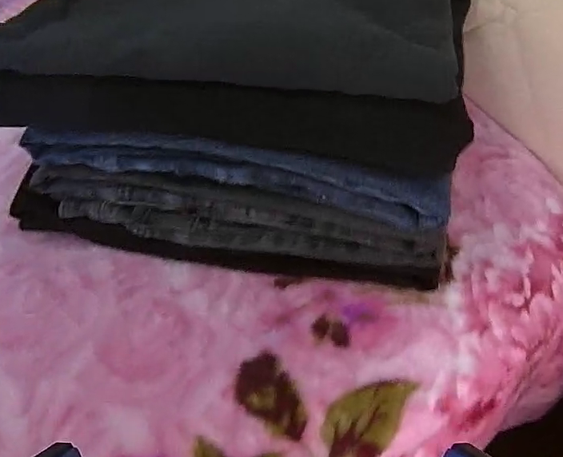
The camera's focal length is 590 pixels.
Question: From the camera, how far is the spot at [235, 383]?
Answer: 0.410 m

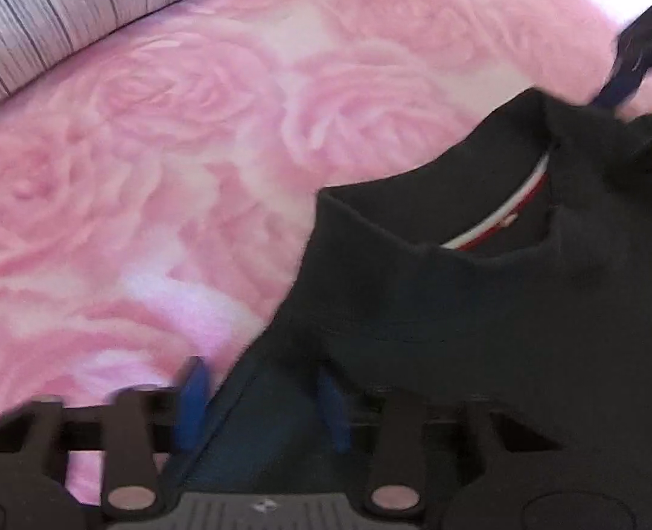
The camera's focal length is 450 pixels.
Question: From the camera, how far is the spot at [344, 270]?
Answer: 0.153 m

